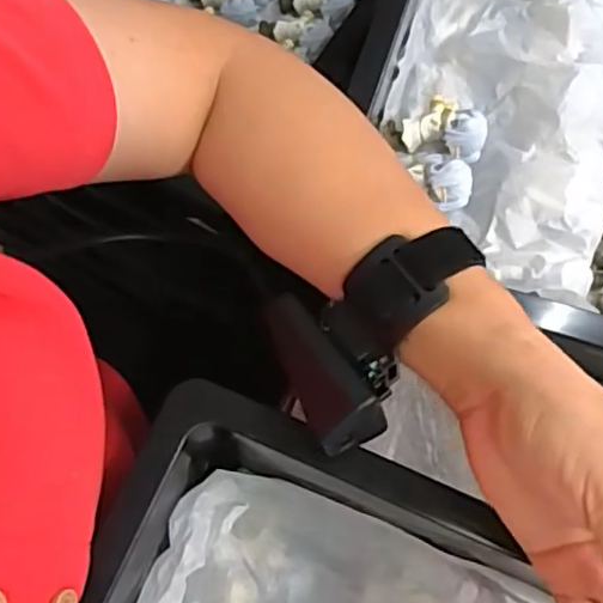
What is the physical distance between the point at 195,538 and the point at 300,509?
5.9 centimetres

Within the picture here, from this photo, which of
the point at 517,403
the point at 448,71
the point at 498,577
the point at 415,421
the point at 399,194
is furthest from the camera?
the point at 448,71

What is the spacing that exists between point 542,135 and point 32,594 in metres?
0.326

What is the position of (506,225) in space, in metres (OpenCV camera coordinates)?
(0.110, -0.041, 0.383)

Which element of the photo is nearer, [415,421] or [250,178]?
[250,178]

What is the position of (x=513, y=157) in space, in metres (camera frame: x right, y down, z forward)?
(0.119, -0.081, 0.398)

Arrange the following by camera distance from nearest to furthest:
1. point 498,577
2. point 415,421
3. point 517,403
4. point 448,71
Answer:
point 517,403
point 498,577
point 415,421
point 448,71

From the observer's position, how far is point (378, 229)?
27.7cm

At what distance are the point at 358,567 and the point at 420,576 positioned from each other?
29 mm

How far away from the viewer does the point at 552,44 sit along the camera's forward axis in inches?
16.50

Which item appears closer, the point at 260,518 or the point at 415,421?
the point at 260,518

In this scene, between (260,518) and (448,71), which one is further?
(448,71)

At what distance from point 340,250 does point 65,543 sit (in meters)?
0.145

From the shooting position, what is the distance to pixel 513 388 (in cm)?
24.7

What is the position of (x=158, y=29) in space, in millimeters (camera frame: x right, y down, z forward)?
(-60, -114, 298)

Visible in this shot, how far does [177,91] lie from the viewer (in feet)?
0.966

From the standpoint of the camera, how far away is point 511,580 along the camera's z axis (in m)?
0.332

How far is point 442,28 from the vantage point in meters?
0.458

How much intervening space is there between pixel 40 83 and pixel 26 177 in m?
0.039

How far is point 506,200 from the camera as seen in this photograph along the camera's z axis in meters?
0.383

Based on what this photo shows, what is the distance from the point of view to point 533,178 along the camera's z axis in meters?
0.385

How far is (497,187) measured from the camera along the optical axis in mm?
387

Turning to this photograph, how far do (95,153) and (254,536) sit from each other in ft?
0.624
